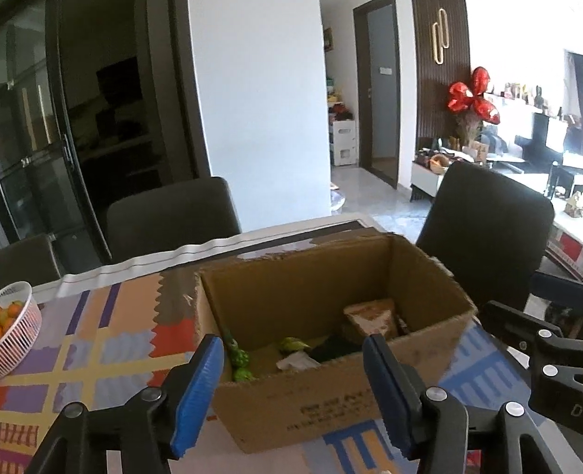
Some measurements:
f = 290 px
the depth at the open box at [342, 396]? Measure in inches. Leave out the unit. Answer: 8
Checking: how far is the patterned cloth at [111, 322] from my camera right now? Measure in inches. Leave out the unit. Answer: 17
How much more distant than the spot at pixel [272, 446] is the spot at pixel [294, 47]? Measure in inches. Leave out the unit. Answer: 35
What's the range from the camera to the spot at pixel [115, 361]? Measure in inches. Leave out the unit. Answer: 14
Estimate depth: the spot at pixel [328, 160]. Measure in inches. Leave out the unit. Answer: 57
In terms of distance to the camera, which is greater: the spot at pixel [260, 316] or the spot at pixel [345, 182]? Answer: spot at pixel [345, 182]
